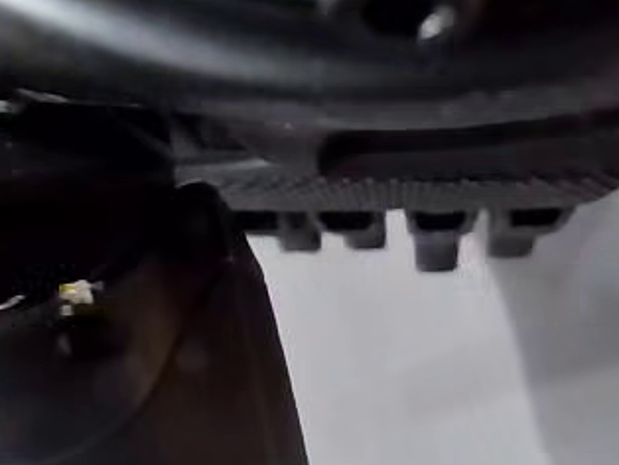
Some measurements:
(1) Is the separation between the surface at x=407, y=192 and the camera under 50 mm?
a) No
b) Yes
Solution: a)
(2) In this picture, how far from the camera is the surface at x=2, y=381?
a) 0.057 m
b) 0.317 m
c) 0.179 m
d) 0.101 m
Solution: a)
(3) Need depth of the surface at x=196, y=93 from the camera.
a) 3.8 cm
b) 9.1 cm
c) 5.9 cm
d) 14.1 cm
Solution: c)
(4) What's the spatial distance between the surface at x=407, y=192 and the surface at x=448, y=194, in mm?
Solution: 6 mm
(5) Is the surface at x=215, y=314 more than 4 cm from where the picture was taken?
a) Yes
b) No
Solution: a)
